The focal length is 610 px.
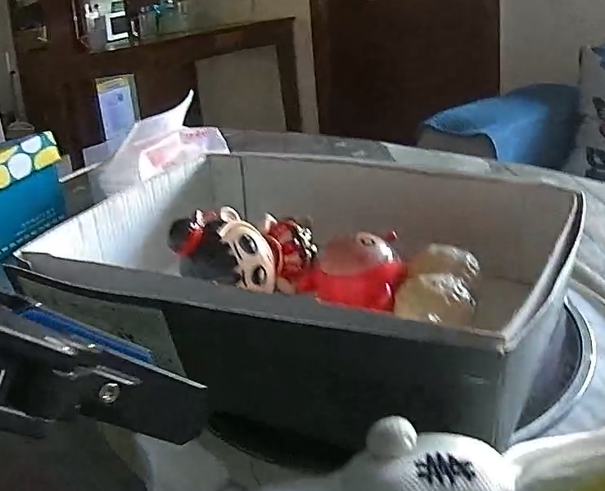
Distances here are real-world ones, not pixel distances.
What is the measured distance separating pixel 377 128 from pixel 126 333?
2.49m

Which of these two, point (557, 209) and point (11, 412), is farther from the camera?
point (557, 209)

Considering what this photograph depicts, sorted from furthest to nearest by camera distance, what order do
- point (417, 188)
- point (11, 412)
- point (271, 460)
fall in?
point (417, 188) > point (271, 460) > point (11, 412)

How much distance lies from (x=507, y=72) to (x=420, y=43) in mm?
495

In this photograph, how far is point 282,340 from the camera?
0.23 m

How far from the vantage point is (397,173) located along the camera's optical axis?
0.39m

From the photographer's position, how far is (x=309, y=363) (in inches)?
9.13

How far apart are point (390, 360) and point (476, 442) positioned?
0.152 feet

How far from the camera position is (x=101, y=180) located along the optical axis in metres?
0.56

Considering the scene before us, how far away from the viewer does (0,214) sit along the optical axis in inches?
20.50

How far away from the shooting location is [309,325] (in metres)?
0.22

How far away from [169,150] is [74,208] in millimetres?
148

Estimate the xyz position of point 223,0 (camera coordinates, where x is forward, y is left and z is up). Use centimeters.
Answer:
(278.1, 39.8, 120.5)

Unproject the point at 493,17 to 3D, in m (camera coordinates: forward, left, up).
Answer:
(1.977, -0.631, 0.834)

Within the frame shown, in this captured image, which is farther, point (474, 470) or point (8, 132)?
point (8, 132)

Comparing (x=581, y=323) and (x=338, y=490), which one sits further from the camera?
(x=581, y=323)

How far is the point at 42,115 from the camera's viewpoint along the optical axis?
423.7 centimetres

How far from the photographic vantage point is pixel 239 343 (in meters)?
0.24

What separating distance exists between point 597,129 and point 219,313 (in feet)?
4.99

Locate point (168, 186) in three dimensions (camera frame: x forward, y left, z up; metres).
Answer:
(0.431, 0.096, 0.044)

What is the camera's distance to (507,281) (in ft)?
1.22

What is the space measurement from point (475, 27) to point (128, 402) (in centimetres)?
233.7

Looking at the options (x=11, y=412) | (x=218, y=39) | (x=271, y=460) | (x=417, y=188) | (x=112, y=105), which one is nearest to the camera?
(x=11, y=412)
